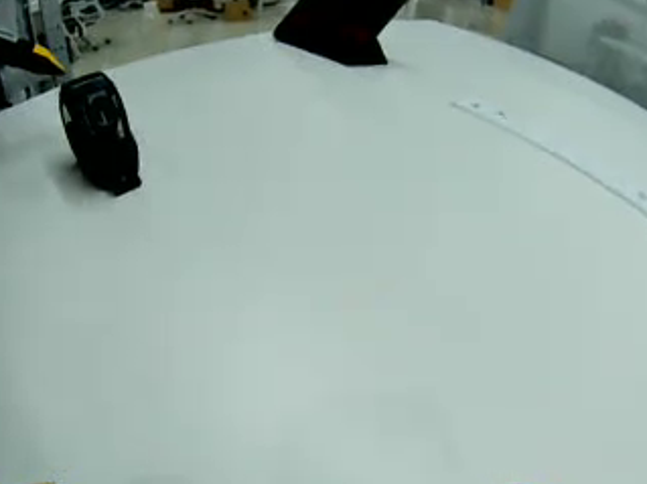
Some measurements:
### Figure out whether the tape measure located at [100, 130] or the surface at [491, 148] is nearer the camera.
the tape measure located at [100, 130]

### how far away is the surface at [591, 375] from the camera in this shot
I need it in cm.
approx. 20.7 cm

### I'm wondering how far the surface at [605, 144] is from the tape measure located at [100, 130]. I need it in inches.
approx. 23.1 in

